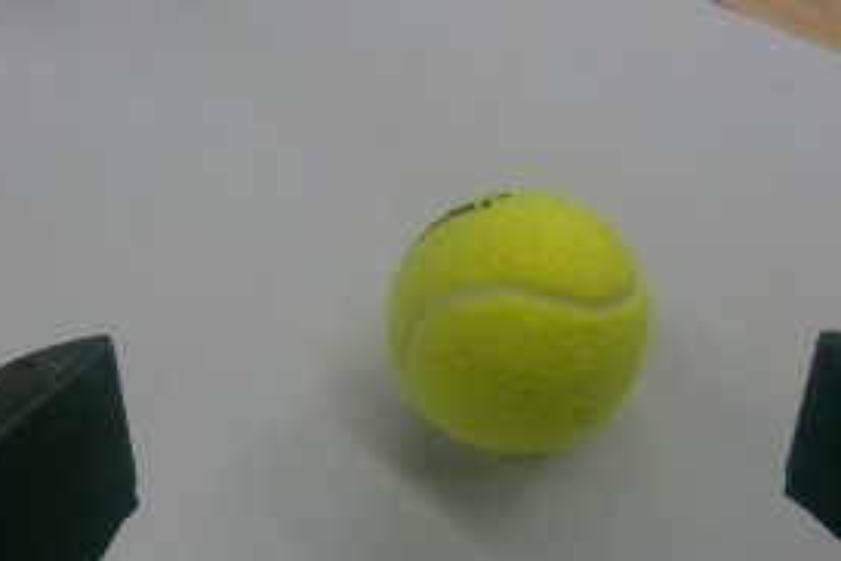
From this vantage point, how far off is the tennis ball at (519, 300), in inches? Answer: about 5.7 inches
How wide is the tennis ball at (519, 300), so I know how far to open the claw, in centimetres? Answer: about 6.1 centimetres
